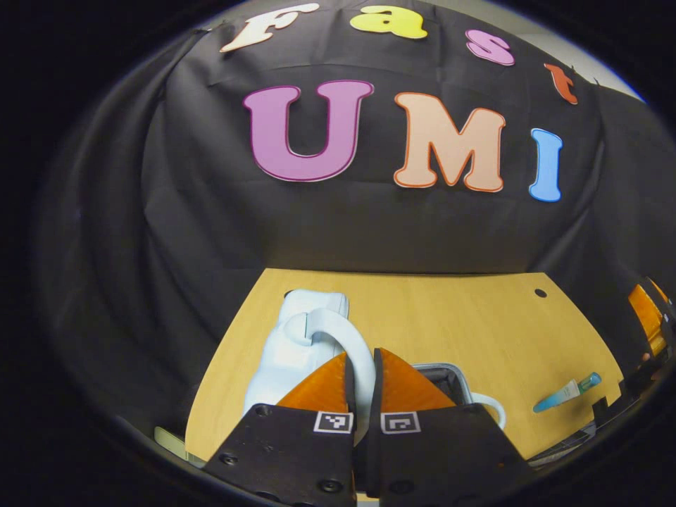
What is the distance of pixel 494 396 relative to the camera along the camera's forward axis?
283 mm

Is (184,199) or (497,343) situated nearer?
(497,343)

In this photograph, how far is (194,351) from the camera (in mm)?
686

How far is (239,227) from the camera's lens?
63.0 centimetres

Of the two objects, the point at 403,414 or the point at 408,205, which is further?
the point at 408,205

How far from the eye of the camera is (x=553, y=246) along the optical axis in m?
0.580

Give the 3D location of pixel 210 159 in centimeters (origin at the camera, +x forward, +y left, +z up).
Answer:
(50.3, 36.2, 29.2)

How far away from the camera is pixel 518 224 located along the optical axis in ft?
1.811

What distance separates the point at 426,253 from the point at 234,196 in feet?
1.939

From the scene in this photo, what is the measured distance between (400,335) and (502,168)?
0.584 meters

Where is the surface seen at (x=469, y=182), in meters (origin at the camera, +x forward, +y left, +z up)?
(0.500, -0.344, 0.222)

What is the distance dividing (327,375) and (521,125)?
2.563 ft

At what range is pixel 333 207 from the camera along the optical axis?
1.883 ft

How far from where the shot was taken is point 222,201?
1.897 feet

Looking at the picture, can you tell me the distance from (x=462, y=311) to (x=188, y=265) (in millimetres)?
904

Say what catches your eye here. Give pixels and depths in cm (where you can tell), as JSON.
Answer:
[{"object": "wooden table", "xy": [453, 317], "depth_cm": 51.1}, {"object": "small blue-green tube", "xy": [566, 394]}]

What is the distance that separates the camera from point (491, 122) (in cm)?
39.9

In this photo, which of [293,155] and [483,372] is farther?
[293,155]
